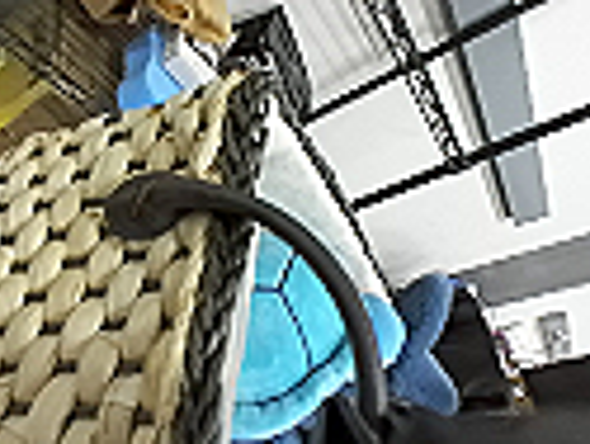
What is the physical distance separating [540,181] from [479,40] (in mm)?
439

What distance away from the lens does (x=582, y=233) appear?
1.177 m

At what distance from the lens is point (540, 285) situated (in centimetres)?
135.2

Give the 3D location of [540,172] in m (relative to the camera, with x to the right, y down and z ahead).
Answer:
(0.549, -0.111, 0.973)

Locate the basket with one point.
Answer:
(63, 309)

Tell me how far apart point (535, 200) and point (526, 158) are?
0.157m

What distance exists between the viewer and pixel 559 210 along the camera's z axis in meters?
1.096

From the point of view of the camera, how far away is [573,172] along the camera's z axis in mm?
991

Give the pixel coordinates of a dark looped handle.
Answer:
[332, 271]

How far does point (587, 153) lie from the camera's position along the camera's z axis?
3.095 feet

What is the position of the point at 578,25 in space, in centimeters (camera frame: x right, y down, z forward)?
(46.2, -32.0, 71.7)

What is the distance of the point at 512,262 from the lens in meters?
1.276

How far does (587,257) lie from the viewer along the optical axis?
125.4 centimetres

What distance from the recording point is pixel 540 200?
1.046m
